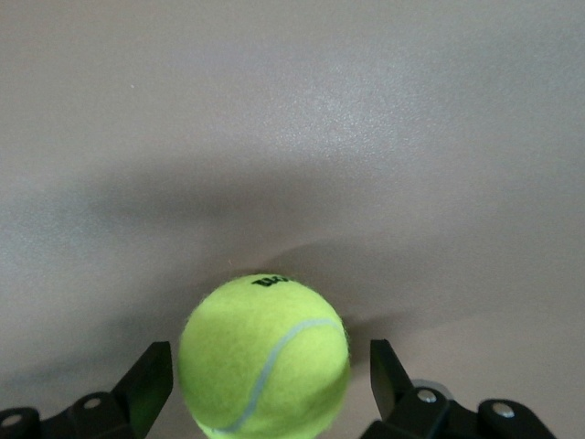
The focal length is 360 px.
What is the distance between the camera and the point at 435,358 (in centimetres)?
18.3

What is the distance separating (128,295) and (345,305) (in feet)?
0.349

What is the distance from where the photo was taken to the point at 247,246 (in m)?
0.170

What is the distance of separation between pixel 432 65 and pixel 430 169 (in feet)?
0.157

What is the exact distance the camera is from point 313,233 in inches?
6.73

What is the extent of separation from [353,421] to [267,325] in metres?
0.103

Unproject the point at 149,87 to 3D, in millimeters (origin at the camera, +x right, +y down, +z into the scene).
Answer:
(-65, -60, 158)

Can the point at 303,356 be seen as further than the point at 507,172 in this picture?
No

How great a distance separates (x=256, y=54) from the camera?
0.158 metres

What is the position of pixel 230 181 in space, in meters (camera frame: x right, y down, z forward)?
(-0.030, -0.018, 0.165)

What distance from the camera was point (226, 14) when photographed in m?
0.155

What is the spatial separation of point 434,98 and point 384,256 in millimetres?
78

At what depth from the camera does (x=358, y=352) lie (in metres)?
0.182

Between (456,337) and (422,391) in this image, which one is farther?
(456,337)

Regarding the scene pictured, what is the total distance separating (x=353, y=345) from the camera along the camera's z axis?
18.1cm

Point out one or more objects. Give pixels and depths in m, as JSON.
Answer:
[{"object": "yellow-green tennis ball", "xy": [265, 366], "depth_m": 0.119}]

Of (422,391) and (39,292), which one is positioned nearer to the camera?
(422,391)

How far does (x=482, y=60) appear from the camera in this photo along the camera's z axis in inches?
6.40
